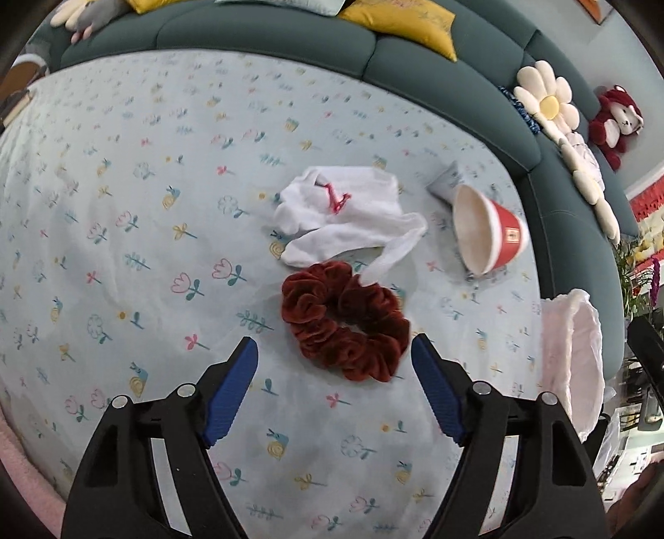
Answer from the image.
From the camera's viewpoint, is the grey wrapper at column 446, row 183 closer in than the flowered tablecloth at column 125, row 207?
No

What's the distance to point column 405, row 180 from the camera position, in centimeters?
24.0 centimeters

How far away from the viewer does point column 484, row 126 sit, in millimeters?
607 millimeters

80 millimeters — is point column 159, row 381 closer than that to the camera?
No

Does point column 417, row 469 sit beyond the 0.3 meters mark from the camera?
No

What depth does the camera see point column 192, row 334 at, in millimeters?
140 millimeters

